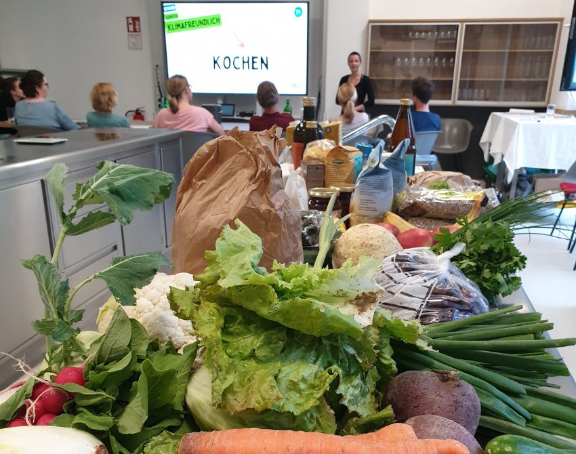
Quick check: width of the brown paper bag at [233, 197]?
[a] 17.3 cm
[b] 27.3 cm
b

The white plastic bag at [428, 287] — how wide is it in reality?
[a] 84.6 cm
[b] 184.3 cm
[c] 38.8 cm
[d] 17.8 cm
d

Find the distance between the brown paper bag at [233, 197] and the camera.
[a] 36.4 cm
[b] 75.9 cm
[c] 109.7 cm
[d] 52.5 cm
c

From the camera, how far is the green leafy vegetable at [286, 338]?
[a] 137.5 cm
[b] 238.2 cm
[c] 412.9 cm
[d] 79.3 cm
d

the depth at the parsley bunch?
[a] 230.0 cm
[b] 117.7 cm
b

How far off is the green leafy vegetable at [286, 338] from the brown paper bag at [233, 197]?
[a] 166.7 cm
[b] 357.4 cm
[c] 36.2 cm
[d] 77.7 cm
c

